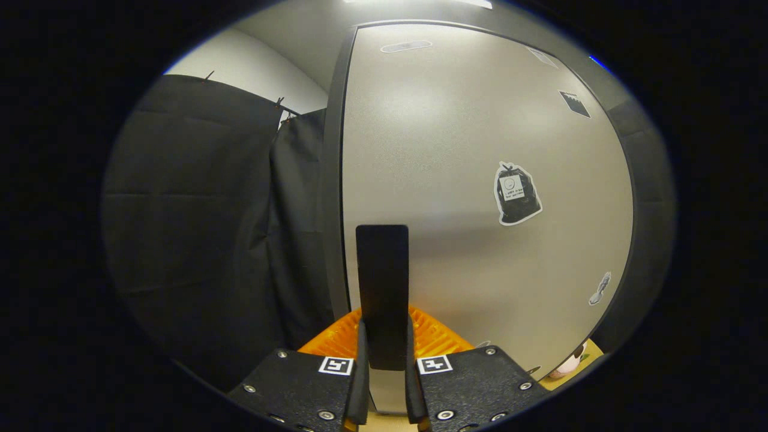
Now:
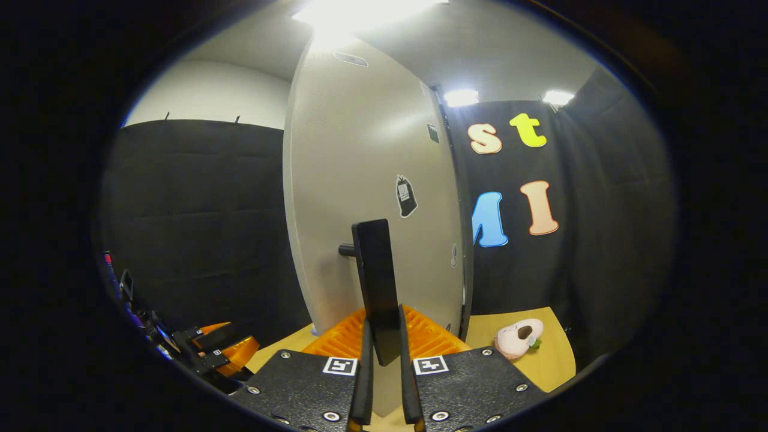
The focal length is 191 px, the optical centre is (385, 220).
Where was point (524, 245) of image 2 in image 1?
hidden
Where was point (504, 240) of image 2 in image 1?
hidden
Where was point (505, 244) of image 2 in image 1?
hidden
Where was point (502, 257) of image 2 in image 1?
hidden
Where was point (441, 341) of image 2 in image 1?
on the gripper
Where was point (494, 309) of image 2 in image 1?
hidden
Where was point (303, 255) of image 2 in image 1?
moved
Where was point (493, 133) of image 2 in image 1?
hidden
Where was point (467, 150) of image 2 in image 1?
hidden
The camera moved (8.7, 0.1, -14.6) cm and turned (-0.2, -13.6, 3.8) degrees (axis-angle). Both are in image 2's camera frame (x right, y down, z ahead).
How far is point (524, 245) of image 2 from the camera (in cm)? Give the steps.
Same point in image 1: hidden, so can't triangulate
Depth by eye ≈ 76.1 cm
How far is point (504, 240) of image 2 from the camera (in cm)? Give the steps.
Same point in image 1: hidden, so can't triangulate
Depth by eye ≈ 81.1 cm
